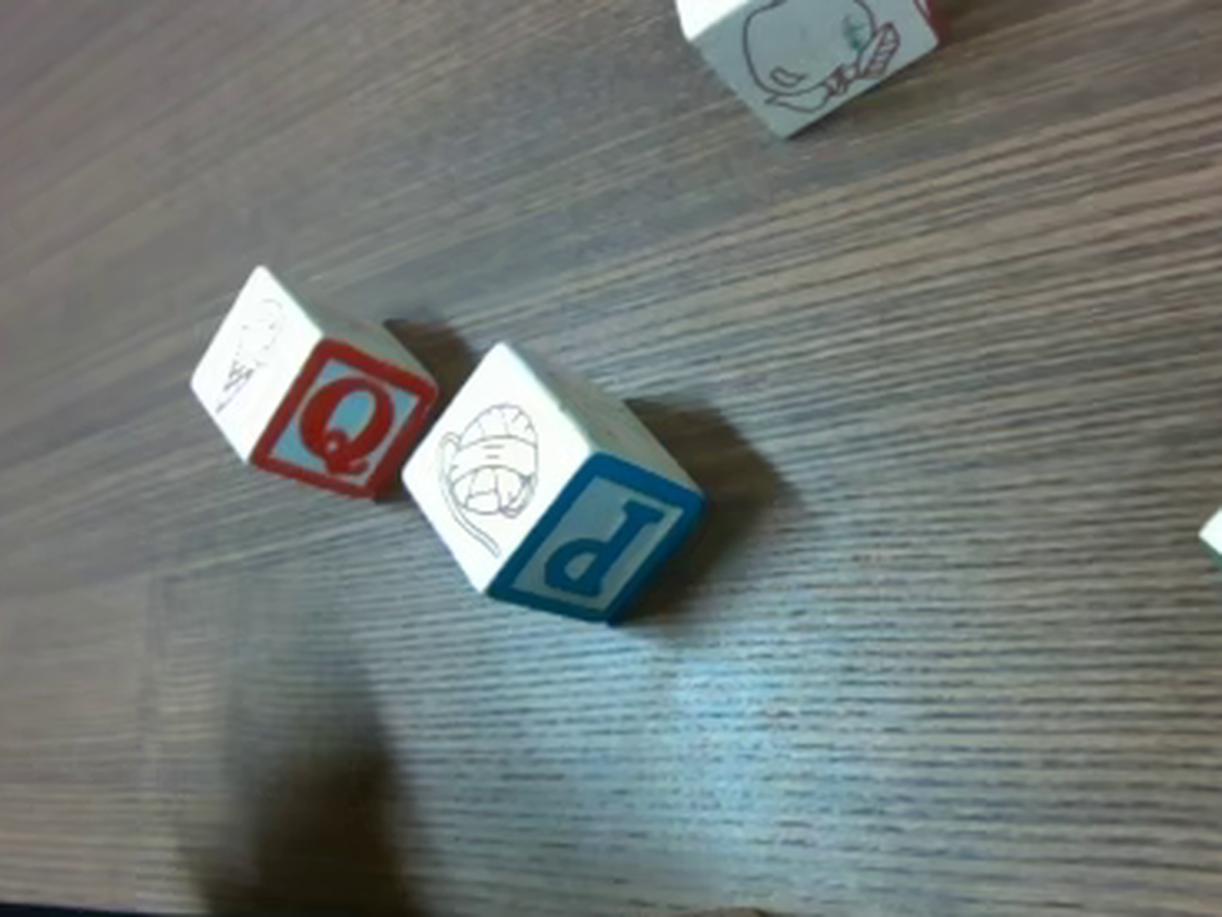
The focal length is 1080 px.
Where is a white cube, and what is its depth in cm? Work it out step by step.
Pixel: (556, 496)
Endpoints: (441, 417), (656, 573)
Span in pixels = √((656 - 441)² + (573 - 417)²) = 266 px
Actual span ≈ 4.2 cm
Depth = focal length × actual span / span in pixels = 1080 × 4.2 / 266 = 17.1 cm
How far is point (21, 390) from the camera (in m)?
0.32
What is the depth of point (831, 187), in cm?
17.7
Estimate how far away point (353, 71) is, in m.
0.26
